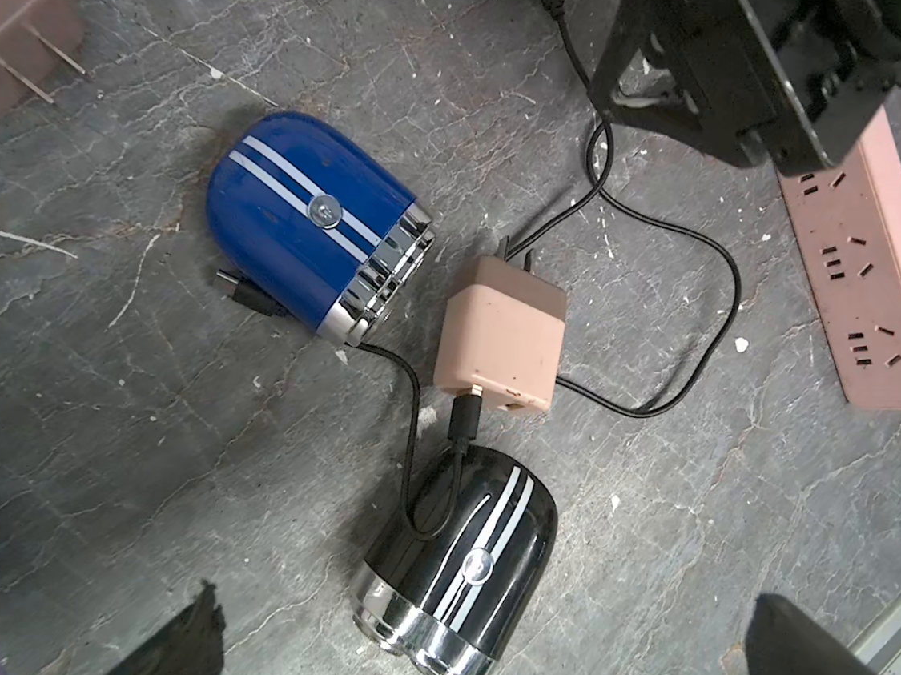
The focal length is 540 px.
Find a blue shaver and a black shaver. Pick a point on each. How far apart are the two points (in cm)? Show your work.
Blue shaver: pixel (324, 235), depth: about 17.0 cm
Black shaver: pixel (448, 578), depth: about 17.0 cm
Difference in the image plane: about 10.9 cm
Depth difference = 17.0 - 17.0 = 0.0 cm
Distance = sqrt(difference in the image plane^2 + depth difference^2) = sqrt(10.9^2 + 0.0^2) = 10.9 cm
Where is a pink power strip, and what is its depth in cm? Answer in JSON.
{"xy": [885, 321], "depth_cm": 25.3}
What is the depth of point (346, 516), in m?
0.194
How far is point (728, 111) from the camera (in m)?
0.159
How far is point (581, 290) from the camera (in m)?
0.236
